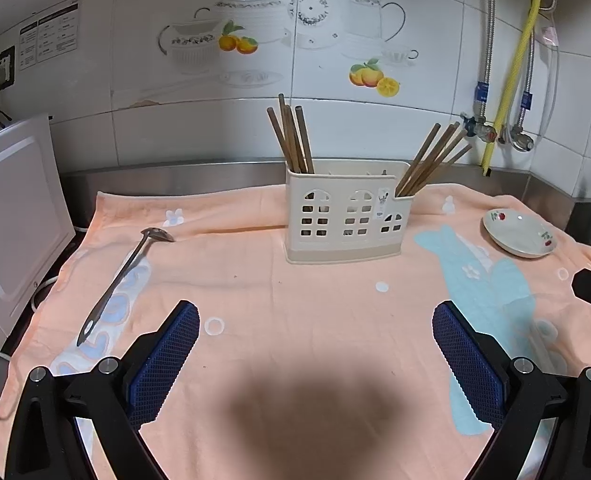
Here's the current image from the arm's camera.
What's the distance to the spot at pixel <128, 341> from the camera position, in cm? It's roughly 29.0 cm from the lens.
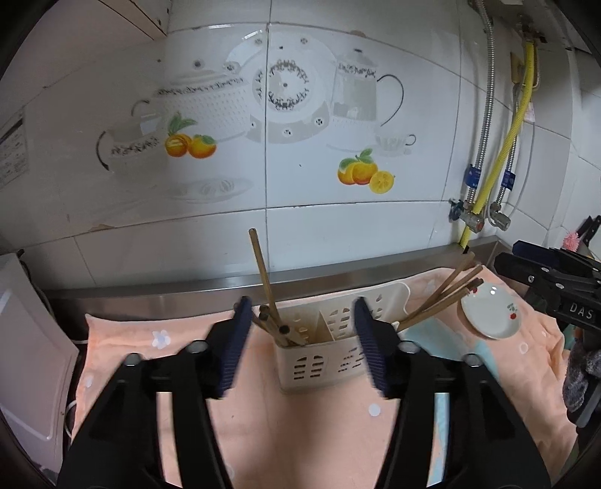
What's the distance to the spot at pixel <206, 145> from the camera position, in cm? It's roughly 24.3 cm from the lens.
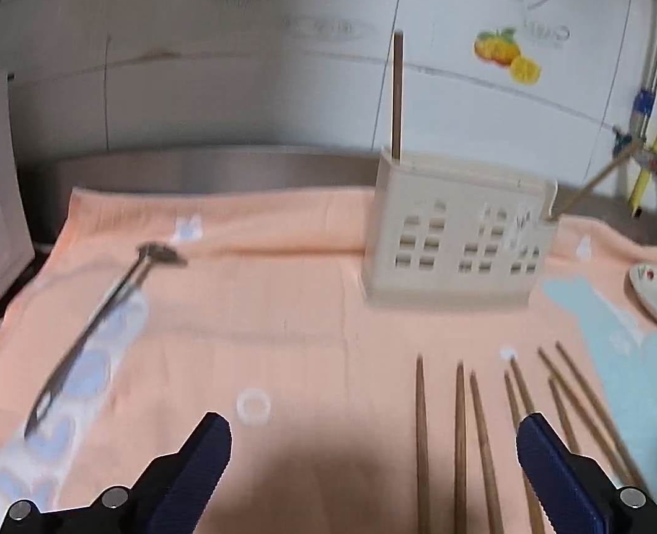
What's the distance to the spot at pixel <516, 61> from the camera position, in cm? It's roughly 38.5 cm from the lens.
